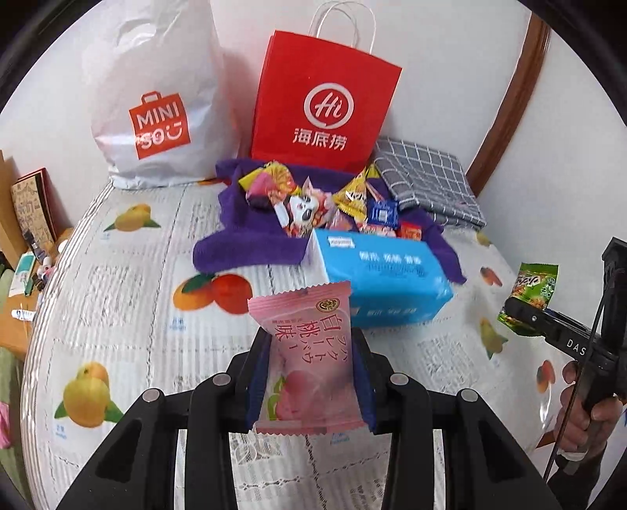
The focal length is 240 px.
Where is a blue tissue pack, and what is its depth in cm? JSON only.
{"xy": [382, 283], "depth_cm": 21.2}
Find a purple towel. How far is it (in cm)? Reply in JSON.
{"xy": [242, 251], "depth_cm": 24.7}
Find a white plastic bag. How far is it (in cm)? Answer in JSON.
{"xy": [156, 106], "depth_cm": 22.5}
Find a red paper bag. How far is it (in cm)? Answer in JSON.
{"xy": [325, 102], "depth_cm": 32.0}
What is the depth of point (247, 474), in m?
0.126
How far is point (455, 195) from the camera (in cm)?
51.1
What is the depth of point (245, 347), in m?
0.200
